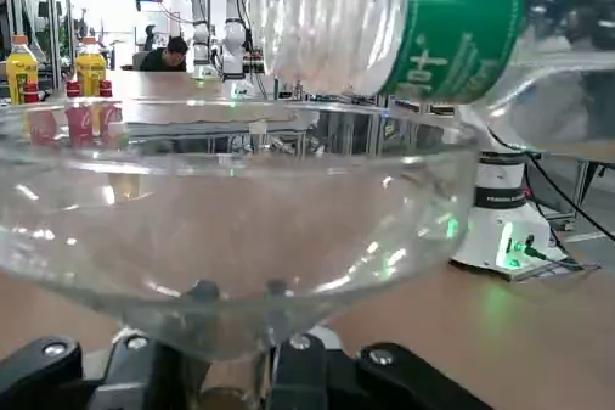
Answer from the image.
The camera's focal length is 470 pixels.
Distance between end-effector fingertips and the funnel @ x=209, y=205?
I estimate 0.080 m.

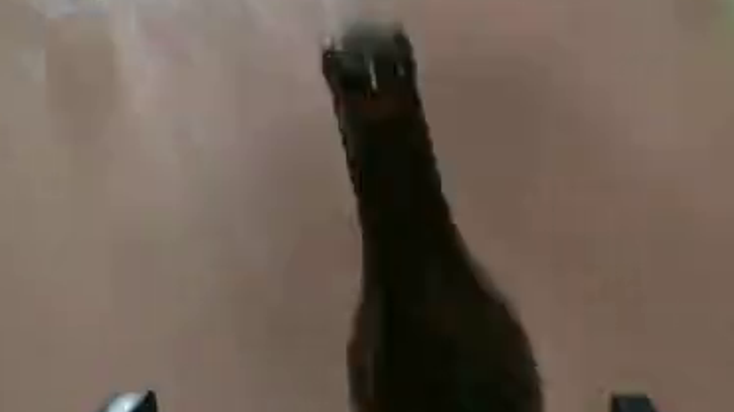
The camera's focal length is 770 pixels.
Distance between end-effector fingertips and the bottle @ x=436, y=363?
I estimate 0.139 m.

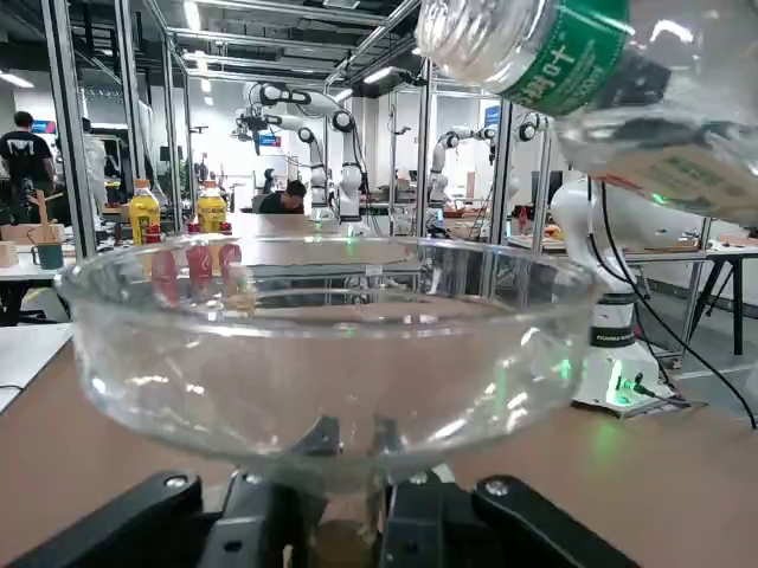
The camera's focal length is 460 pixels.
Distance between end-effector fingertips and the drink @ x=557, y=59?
I estimate 0.240 m.

